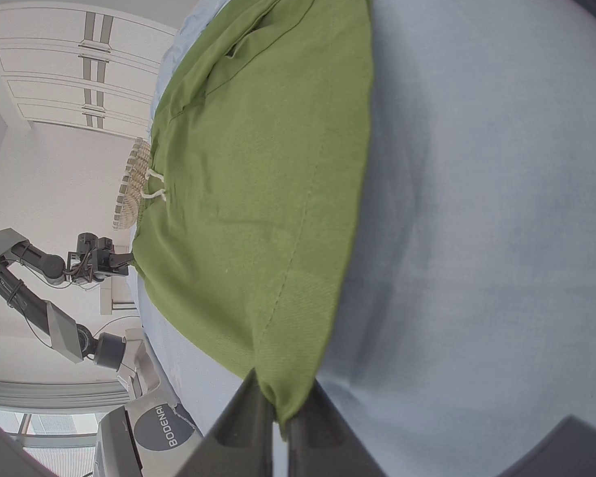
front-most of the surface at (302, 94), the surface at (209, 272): The surface at (302, 94).
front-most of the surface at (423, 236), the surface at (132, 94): The surface at (423, 236).
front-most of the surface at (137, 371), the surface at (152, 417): The surface at (152, 417).
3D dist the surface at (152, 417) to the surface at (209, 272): 9 in.
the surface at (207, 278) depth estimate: 6 in.
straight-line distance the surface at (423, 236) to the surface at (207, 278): 5 in.
